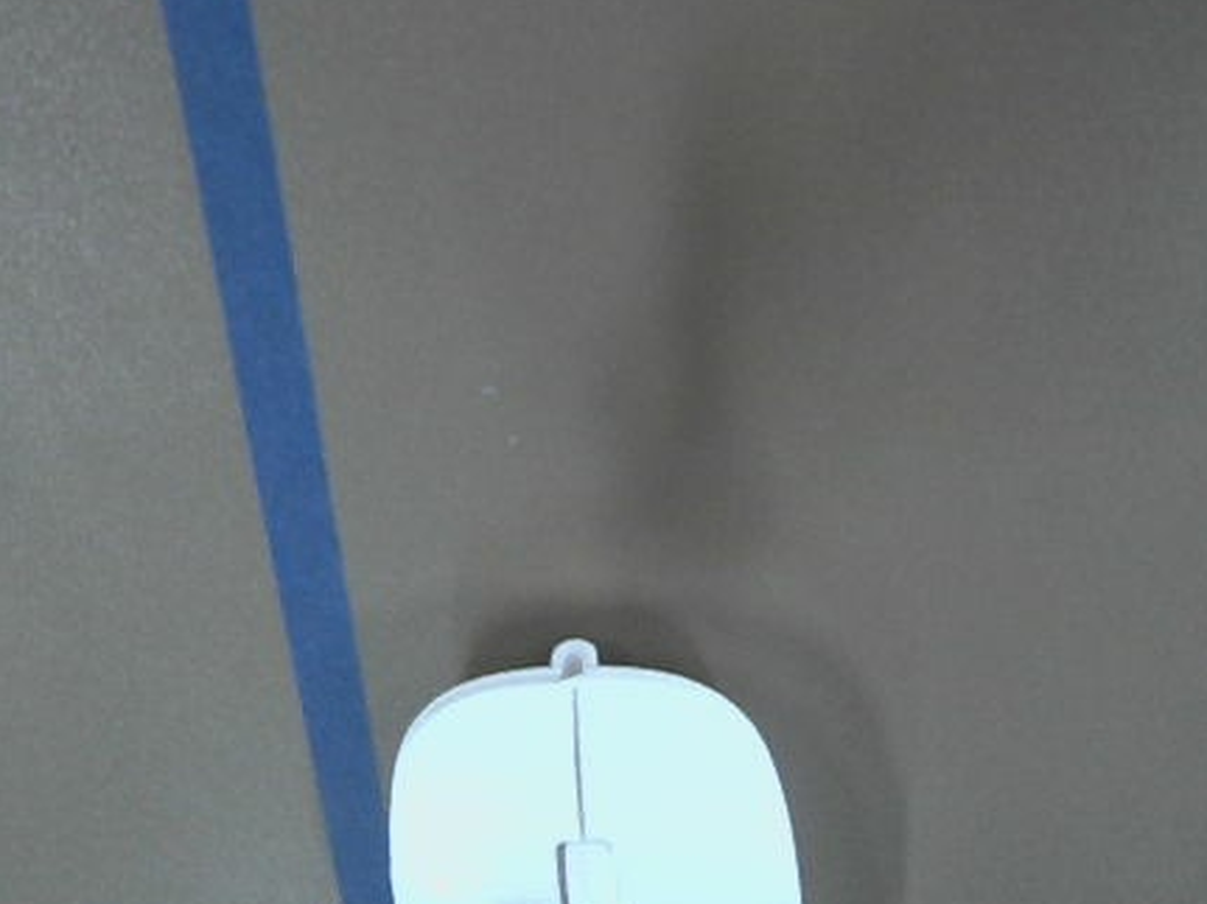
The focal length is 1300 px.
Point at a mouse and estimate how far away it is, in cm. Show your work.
Location: (581, 799)
Edges: (393, 792), (782, 792)
Span in pixels = 782 - 393 = 389 px
Actual span ≈ 5.2 cm
Distance = focal length · actual span / span in pixels = 1300 · 5.2 / 389 = 17.4 cm
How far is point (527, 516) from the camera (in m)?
0.176
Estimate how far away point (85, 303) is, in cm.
16.5
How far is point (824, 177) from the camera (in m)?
0.150
